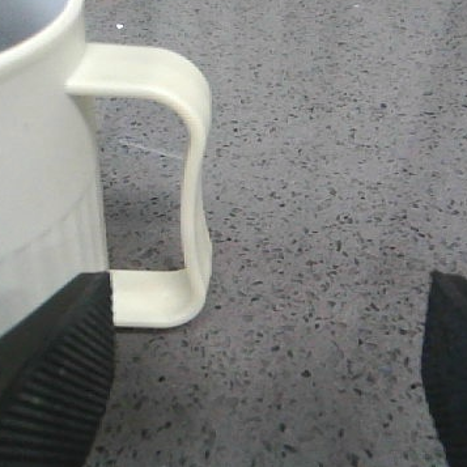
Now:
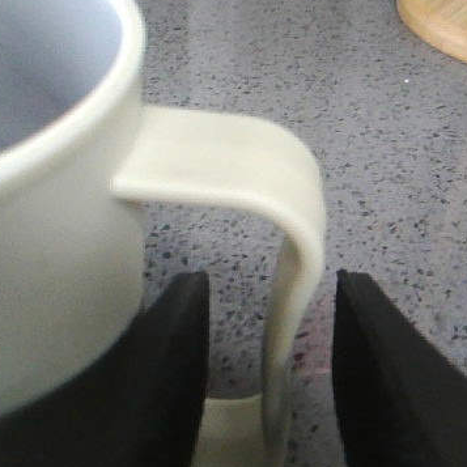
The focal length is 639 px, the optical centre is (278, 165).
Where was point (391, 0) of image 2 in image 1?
out of view
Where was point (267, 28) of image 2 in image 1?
out of view
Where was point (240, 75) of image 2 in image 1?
out of view
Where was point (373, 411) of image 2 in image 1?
on the gripper
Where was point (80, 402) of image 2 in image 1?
on the gripper
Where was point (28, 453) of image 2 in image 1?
on the gripper
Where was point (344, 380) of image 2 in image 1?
on the gripper
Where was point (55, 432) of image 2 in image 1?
on the gripper
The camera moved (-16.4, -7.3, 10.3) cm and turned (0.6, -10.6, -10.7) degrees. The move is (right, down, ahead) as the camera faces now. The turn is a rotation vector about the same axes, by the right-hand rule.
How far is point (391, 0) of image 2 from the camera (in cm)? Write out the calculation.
In image 1: out of view, so can't triangulate
Depth ≈ 33.2 cm
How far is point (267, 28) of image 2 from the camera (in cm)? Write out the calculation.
In image 1: out of view, so can't triangulate
Depth ≈ 29.9 cm
